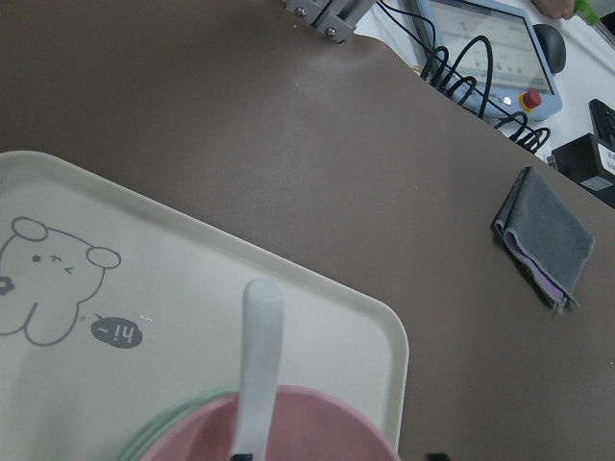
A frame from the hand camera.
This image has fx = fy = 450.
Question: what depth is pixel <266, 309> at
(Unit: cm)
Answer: 29.8 centimeters

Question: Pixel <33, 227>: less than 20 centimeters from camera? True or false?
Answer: False

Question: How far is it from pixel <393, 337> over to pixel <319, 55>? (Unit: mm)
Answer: 260 millimeters

